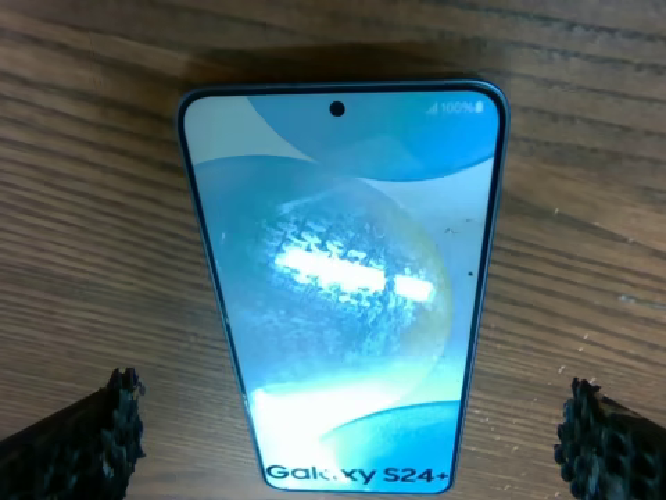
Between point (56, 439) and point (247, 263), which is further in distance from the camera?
point (247, 263)

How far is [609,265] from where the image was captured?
0.125 m

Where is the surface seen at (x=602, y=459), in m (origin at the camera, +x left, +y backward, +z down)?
(-0.050, -0.081, 0.039)

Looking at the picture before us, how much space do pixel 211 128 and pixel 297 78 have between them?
23mm

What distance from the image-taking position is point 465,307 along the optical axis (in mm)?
124

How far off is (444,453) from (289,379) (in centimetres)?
6.5

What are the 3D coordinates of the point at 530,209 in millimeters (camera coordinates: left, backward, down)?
(-53, -118, -11)

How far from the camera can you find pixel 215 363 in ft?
0.518

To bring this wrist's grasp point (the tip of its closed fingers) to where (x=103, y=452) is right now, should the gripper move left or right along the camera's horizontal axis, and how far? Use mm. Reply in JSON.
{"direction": "left", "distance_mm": 47}

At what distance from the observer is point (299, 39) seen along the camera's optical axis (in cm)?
10.1

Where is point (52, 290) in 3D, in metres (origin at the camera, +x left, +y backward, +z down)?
(0.089, -0.147, 0.013)

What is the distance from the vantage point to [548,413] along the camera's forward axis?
0.159 m

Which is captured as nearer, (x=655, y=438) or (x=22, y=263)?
(x=655, y=438)

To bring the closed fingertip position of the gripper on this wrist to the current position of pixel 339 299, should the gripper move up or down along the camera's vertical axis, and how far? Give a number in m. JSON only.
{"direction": "up", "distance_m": 0.020}

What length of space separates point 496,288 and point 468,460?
0.085 m

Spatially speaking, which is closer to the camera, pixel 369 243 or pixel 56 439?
pixel 56 439

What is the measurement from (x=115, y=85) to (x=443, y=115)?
78mm

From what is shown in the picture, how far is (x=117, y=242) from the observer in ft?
0.441

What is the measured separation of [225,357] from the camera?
15.6cm

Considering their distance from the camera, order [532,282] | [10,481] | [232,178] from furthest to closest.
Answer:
[532,282] → [232,178] → [10,481]

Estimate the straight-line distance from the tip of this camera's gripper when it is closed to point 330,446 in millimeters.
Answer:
76

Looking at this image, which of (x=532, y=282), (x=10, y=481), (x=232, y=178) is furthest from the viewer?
(x=532, y=282)

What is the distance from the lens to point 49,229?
0.440 ft

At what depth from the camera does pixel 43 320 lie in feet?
0.504

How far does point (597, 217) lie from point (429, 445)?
0.095m

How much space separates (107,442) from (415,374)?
0.282ft

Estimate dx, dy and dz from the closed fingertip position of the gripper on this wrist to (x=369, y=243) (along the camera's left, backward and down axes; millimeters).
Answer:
(-5, -20, -35)
